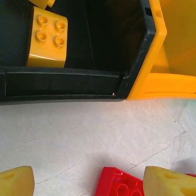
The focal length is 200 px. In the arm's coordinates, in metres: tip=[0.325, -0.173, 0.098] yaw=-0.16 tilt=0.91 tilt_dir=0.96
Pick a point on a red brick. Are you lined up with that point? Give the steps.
Red brick: pixel (124, 192)
Spot straight below the gripper: (41, 175)
Offset right in the image ≈ 0.068 m
Offset up in the image ≈ -0.014 m
Image right, in the arm's axes = (cos(yaw), sin(yaw)) = (cos(-0.16), sin(-0.16)) = (0.987, -0.159)
Image up, in the arm's axes = (-sin(yaw), cos(yaw)) = (0.159, 0.987)
Move = offset right · image right + offset up · image up = 0.068 · (0.987, -0.159) + (-0.014) · (0.159, 0.987) = (0.065, -0.025) m
Target = tip + move = (0.325, -0.173) + (0.065, -0.025) = (0.390, -0.198) m
Distance to move = √(0.065² + (-0.025)²) = 0.070 m
Lined up (within 0.02 m)? 0.070 ≥ 0.02, so no
